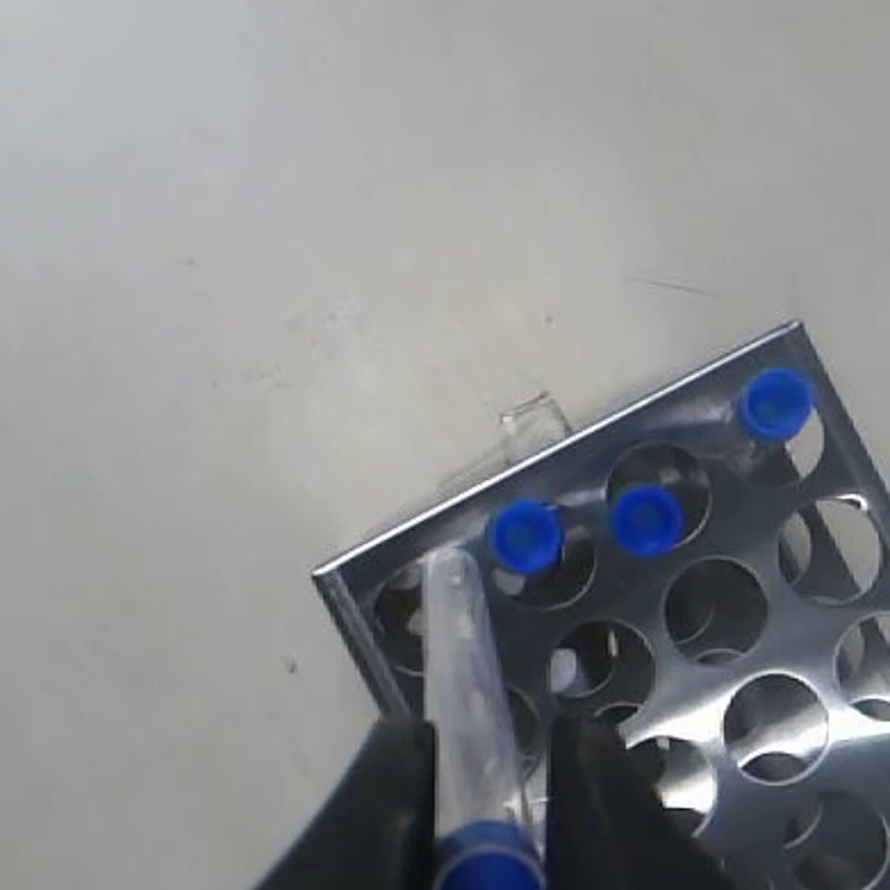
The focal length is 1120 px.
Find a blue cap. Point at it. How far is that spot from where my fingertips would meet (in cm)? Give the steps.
Where the fingertips would meet: at (494, 797), depth ≈ 12.0 cm
Blue cap: at (772, 408), depth ≈ 19.0 cm
Ahead = object depth - fingertip depth = 19.0 - 12.0 = 7.0 cm
Right of the fingertips ≈ 4.7 cm
Down from the fingertips ≈ -4.7 cm
Straight-line distance = √(ahead² + right² + down²) = √(7.0² + 4.7² + (-4.7)²) = 9.7 cm
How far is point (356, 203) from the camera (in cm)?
30.4
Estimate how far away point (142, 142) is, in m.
0.299
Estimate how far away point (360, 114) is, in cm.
30.5
